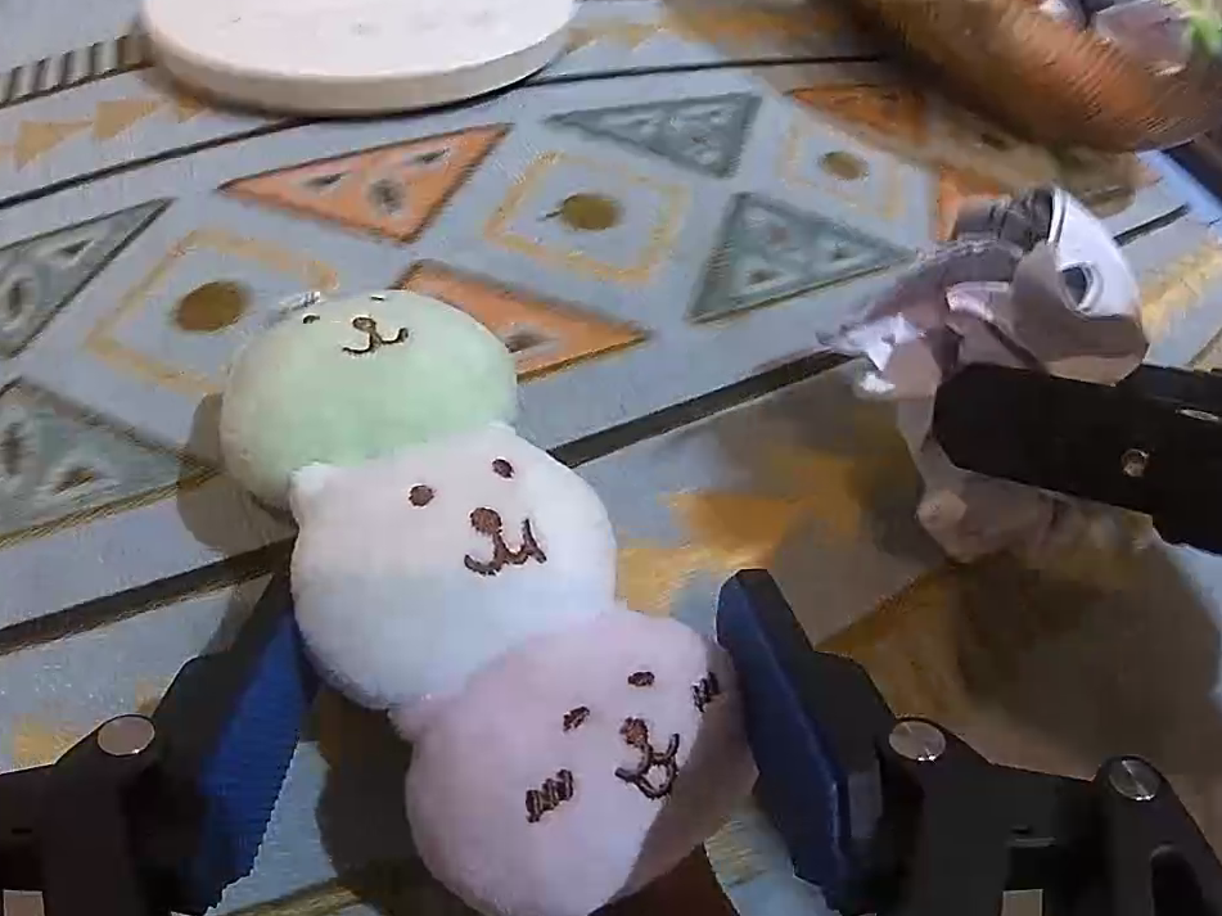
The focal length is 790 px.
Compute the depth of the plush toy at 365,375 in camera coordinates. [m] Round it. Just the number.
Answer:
0.12
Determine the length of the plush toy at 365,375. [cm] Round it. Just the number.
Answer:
5
